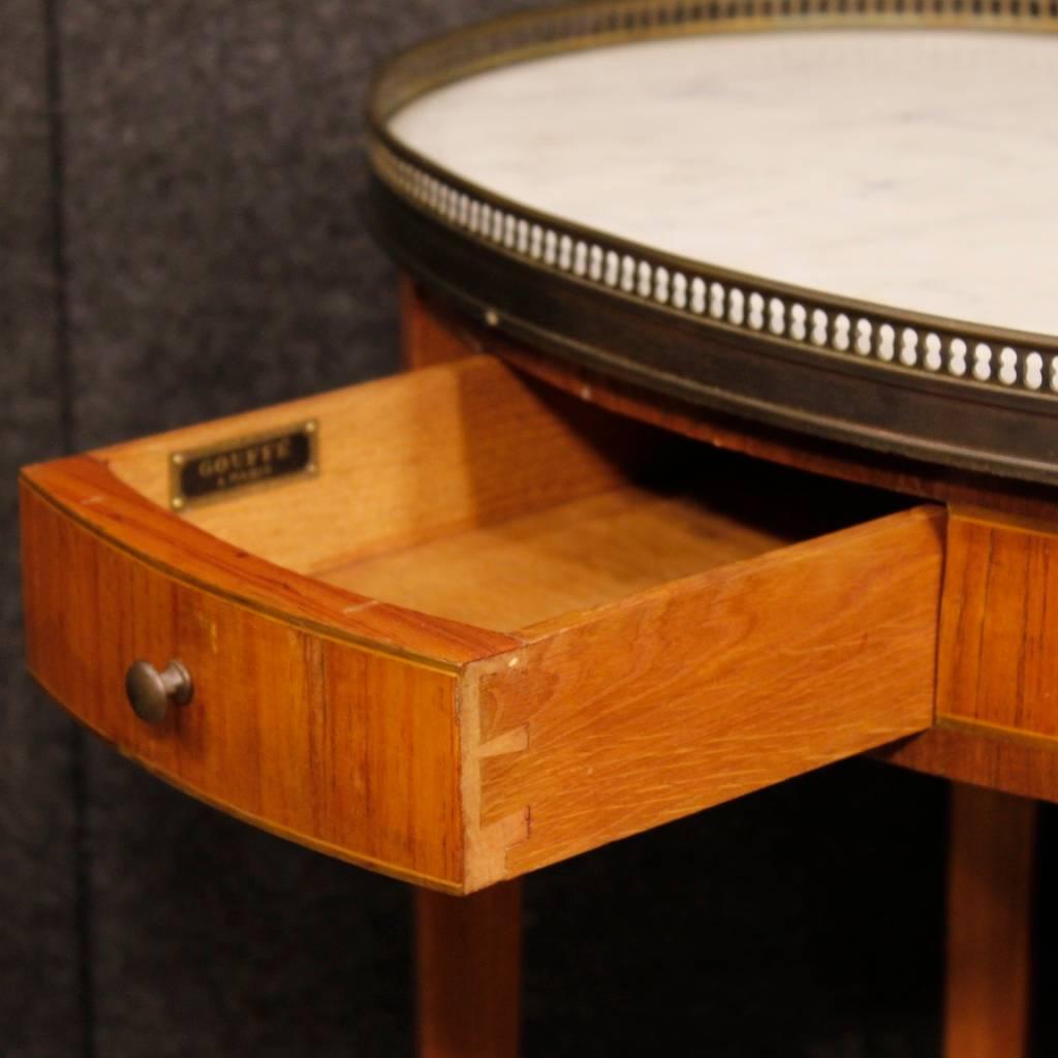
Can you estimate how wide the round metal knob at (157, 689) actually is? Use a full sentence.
To grasp the round metal knob at (157, 689), the gripper must open about 1.9 cm.
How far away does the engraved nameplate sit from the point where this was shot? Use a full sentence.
The distance from the camera to the engraved nameplate comes out to 123.1 cm.
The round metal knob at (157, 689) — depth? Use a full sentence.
The round metal knob at (157, 689) appears at a camera distance of 110.5 cm.
